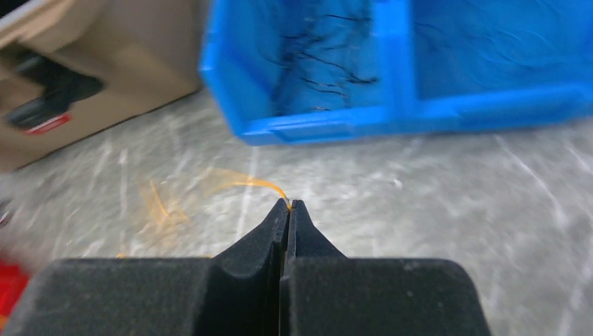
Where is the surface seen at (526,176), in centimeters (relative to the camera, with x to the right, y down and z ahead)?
(18.0, 0.8, 24.1)

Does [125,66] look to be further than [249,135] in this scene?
Yes

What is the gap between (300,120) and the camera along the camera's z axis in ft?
0.878

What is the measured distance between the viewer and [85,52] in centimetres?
28.3

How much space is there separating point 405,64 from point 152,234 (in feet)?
1.096

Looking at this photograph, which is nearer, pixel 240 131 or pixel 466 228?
pixel 466 228

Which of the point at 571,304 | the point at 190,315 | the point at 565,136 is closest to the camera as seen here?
the point at 190,315

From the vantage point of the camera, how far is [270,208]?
0.316 meters

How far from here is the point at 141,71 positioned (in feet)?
1.098

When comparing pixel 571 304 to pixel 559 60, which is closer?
pixel 571 304

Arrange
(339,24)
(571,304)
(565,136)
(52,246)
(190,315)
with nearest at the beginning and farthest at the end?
(190,315) < (571,304) < (565,136) < (339,24) < (52,246)

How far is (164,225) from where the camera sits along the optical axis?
36.1cm

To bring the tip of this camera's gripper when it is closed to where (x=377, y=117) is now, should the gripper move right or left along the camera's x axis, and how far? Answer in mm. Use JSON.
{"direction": "right", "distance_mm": 66}

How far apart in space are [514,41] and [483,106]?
107mm

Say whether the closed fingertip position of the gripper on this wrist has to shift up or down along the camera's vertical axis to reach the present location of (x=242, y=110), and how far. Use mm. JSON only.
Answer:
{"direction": "up", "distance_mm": 71}

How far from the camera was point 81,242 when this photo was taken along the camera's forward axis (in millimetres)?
405

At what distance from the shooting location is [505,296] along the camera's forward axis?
0.225m

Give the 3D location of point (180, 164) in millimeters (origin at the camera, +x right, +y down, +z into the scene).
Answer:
(-152, -3, 379)

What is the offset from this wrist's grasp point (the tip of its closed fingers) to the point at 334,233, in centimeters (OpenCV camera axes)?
(3.6, 4.4, 13.6)

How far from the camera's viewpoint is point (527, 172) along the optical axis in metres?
0.242

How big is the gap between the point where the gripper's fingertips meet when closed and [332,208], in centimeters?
14.9

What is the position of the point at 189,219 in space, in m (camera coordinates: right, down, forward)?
(-0.131, 0.061, 0.350)

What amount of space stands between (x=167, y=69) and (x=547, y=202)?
1.264 ft

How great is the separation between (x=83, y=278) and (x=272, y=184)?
0.292 metres

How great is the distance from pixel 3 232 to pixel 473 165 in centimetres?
66.4

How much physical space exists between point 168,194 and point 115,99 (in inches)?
5.34

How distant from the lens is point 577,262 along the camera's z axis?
0.707 feet
